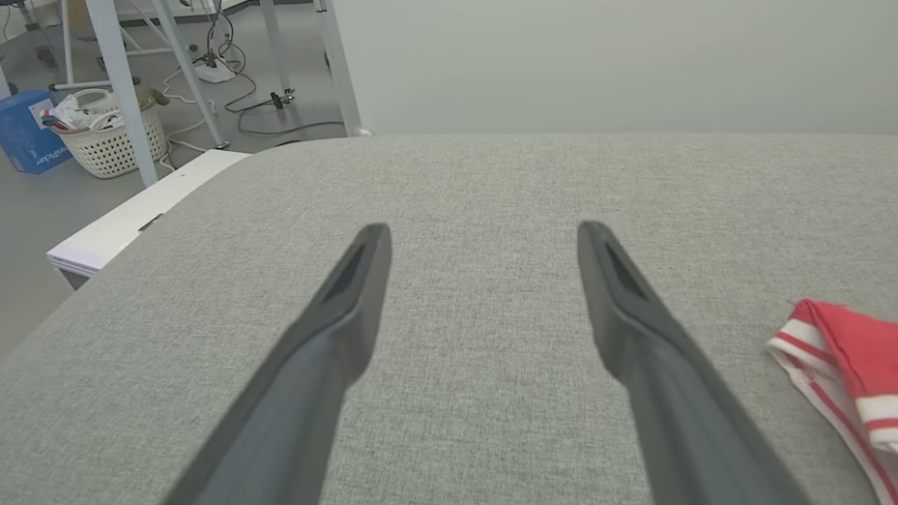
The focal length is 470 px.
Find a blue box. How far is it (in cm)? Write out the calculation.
Position in the image: (34, 147)
Edges: (13, 94), (43, 170)
Size in the image = sqrt((43 - 13)**2 + (170 - 94)**2) = 82 px
True size ~ 22.5 cm
Depth = focal length * true size / size in the image = 470 * 22.5 / 82 = 129.0 cm
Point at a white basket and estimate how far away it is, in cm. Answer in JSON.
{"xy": [102, 152], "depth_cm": 124.1}
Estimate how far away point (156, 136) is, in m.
1.28
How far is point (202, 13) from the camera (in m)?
2.57
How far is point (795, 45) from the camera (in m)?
0.54
